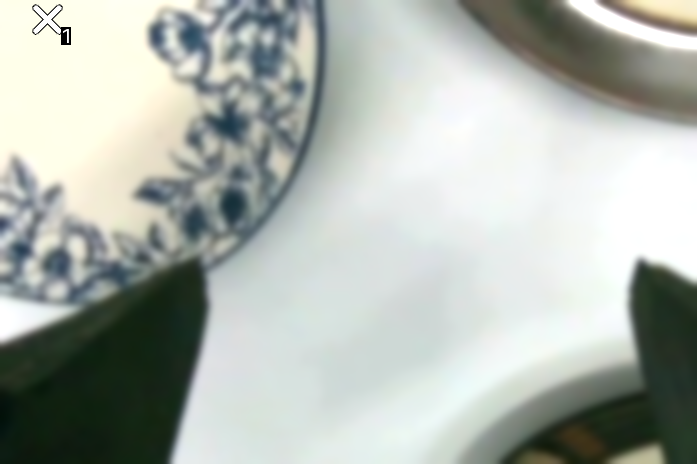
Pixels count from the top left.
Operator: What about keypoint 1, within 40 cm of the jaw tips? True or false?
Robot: True
